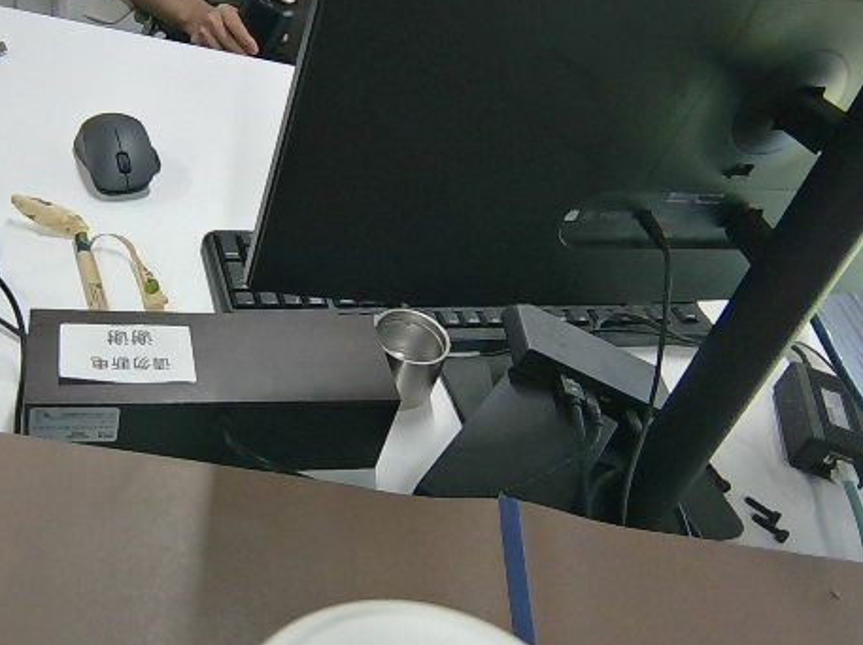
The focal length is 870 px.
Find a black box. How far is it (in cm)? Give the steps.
Location: (295, 393)
Edge pixels: (25, 389), (395, 392)
Span in pixels = sqrt((395 - 25)^2 + (392 - 389)^2) = 370 px
Physical span: about 22.3 cm
Depth = focal length * physical span / span in pixels = 870 * 22.3 / 370 = 52.4 cm
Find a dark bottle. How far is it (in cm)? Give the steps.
Location: (269, 2)
Edge pixels: (241, 8), (290, 20)
Span in pixels = sqrt((290 - 241)^2 + (20 - 8)^2) = 50 px
Physical span: about 6.9 cm
Depth = focal length * physical span / span in pixels = 870 * 6.9 / 50 = 120.1 cm
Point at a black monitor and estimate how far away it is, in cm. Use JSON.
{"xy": [567, 36], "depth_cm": 41.1}
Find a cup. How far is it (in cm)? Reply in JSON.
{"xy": [416, 346], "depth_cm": 64.7}
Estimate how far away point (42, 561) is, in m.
0.38
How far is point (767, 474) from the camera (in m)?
0.67
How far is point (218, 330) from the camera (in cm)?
56.4
